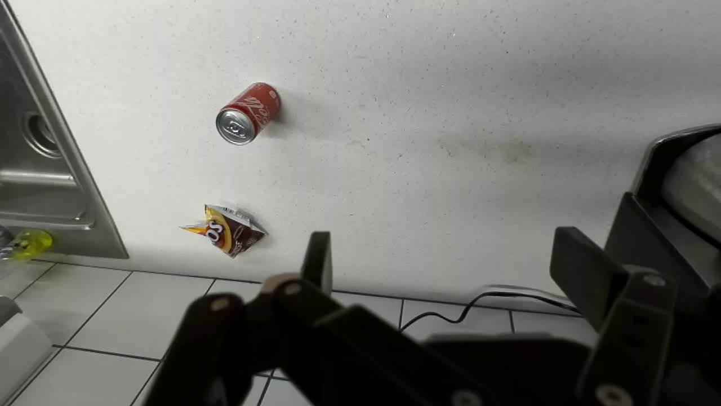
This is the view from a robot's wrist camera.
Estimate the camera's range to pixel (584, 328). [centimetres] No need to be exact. roughly 73 cm
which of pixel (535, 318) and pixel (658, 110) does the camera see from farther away pixel (535, 318)
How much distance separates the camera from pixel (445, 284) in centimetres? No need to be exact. roughly 77 cm
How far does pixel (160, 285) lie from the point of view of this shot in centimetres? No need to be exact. roughly 88 cm
